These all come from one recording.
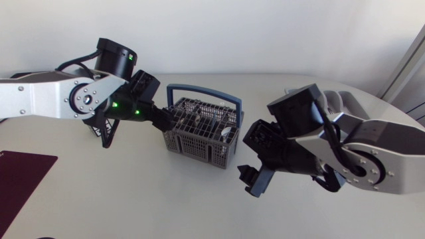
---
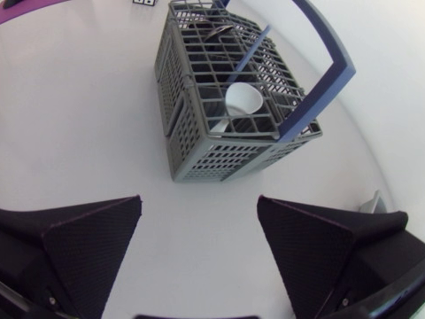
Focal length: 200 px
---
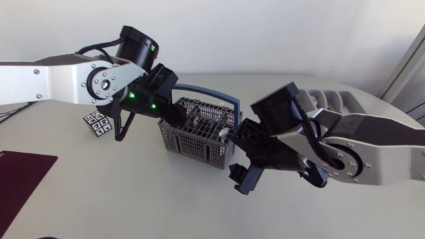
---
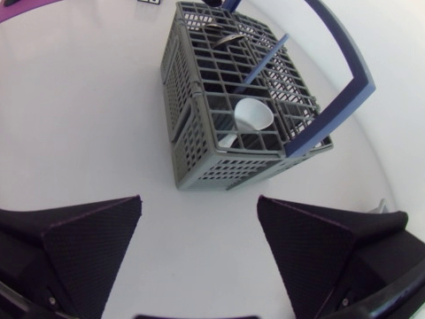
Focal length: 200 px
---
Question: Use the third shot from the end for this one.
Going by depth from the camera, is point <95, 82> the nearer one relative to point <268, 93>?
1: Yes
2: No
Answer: 2

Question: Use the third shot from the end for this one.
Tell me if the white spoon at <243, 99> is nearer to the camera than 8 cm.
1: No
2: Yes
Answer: 1

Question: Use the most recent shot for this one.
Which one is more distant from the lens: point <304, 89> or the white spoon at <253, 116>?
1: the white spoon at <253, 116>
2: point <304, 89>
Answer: 2

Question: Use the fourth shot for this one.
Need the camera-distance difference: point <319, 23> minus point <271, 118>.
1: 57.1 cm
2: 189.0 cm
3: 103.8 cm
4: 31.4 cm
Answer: 4

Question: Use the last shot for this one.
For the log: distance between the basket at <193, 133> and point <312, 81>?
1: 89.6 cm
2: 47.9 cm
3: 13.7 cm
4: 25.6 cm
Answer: 2

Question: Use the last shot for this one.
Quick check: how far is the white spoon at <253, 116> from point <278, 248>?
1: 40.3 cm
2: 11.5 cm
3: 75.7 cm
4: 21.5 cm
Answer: 2

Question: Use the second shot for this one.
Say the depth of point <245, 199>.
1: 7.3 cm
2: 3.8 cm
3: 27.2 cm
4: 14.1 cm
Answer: 3

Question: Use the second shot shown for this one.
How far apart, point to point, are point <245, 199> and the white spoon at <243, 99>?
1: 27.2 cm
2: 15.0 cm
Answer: 2

